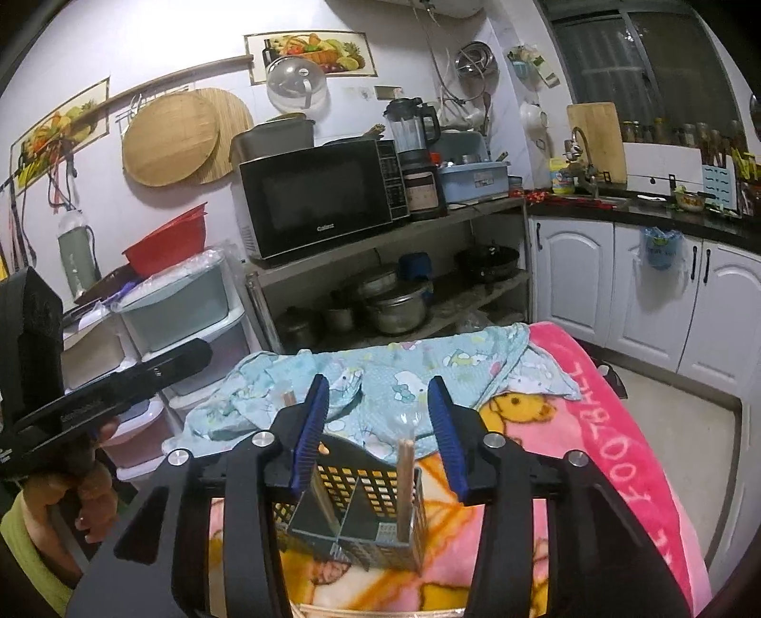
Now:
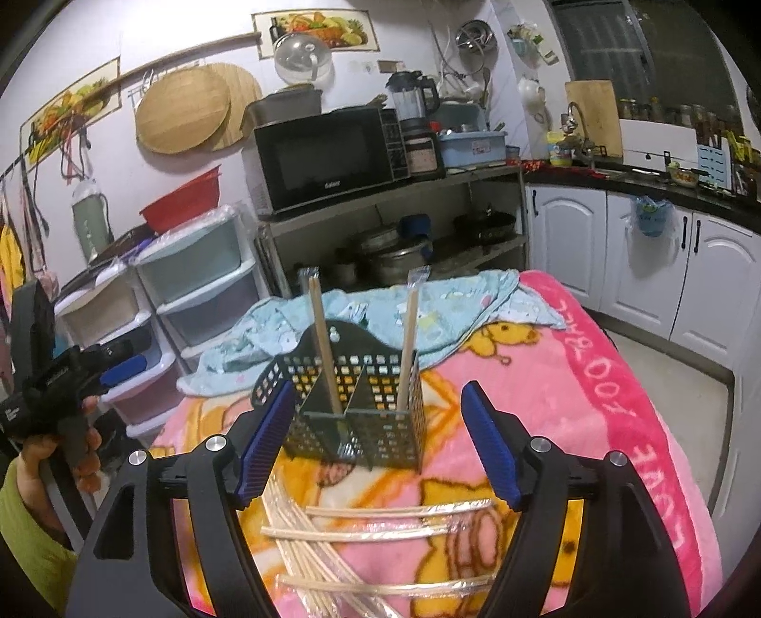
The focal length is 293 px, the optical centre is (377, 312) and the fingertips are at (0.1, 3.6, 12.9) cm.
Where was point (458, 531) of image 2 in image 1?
out of view
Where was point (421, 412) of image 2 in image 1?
[422, 510]
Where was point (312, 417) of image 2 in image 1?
[301, 533]
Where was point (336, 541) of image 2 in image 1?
out of view
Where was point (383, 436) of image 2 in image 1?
[380, 554]
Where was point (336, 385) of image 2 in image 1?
[327, 490]
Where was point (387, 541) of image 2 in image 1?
out of view
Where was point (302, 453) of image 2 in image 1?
[294, 547]
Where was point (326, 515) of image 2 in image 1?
[320, 614]
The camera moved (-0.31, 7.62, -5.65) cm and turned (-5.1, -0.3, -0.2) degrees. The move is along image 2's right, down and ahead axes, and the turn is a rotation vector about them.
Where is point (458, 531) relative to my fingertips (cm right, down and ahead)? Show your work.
In image 1: out of view, so can't triangulate
Depth ≈ 21.5 cm
Right of the camera ≈ 7.8 cm
Down from the camera ≈ 21.1 cm
From the fingertips = (right, down, depth) - fingertips = (7.8, 21.1, 21.5) - (0.1, 3.6, 12.9) = (7.7, 17.5, 8.6) cm
Between the fingers? no
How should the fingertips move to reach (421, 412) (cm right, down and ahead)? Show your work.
In image 1: (422, 510)
Lens distortion: too large to triangulate
Depth ≈ 30.9 cm
Right of the camera ≈ 4.9 cm
Down from the camera ≈ 11.2 cm
From the fingertips = (right, down, depth) - fingertips = (4.9, 11.2, 30.9) - (0.1, 3.6, 12.9) = (4.8, 7.6, 18.0) cm
Between the fingers? no
